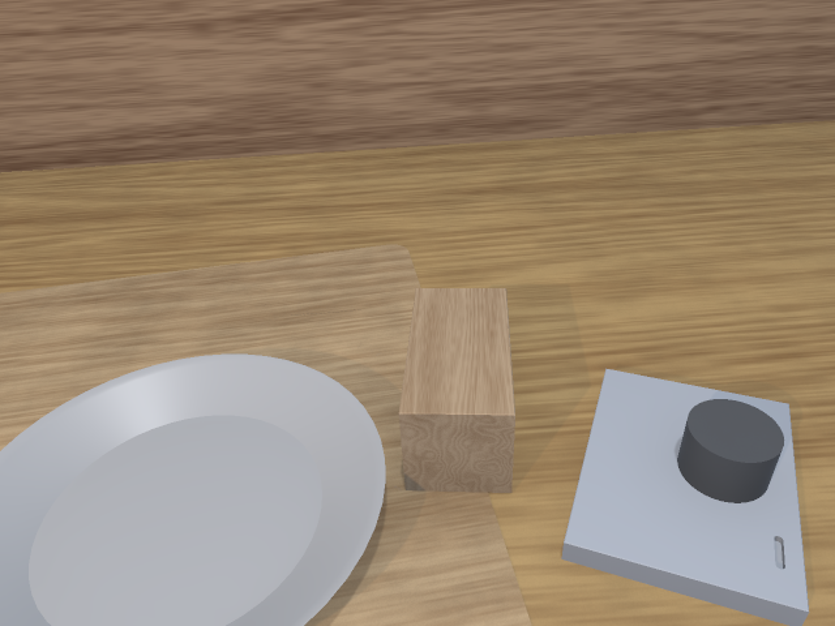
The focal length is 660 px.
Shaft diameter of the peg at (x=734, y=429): 0.05 m
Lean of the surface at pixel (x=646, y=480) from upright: 90°
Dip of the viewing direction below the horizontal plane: 35°
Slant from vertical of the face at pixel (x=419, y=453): 0°
